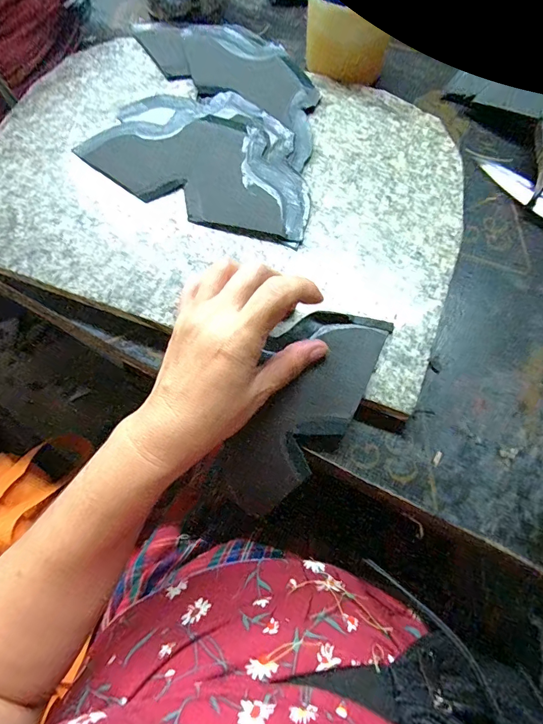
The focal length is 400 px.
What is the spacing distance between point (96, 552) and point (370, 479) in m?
0.173

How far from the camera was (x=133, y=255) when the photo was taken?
0.995ft

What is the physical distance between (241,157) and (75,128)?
0.513ft

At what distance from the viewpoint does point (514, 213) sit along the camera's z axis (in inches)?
12.77

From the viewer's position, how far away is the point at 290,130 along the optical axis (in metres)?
0.329

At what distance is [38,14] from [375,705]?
2.007 ft

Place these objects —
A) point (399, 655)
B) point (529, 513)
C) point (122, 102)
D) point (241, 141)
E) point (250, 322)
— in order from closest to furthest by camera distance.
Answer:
1. point (250, 322)
2. point (529, 513)
3. point (399, 655)
4. point (241, 141)
5. point (122, 102)

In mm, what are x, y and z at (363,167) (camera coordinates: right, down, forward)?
(75, -159, 323)

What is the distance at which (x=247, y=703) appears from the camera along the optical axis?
0.231 m

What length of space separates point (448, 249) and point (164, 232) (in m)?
0.216

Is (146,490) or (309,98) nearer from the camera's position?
(146,490)

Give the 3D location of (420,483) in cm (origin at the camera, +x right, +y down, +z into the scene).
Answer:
(9.7, 7.8, 26.0)

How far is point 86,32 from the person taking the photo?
1.341 feet

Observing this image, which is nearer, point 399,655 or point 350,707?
point 350,707

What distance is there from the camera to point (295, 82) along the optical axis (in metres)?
0.347

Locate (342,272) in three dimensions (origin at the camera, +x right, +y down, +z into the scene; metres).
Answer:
(0.052, -0.066, 0.293)

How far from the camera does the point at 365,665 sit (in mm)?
264

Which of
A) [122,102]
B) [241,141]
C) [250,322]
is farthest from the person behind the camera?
[122,102]

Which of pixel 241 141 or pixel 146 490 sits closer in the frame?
pixel 146 490

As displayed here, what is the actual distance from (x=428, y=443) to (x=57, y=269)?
11.67 inches

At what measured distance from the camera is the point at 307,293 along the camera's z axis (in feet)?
0.768

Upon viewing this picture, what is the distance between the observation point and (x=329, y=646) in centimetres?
26.8

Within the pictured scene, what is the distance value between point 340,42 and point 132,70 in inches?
7.55
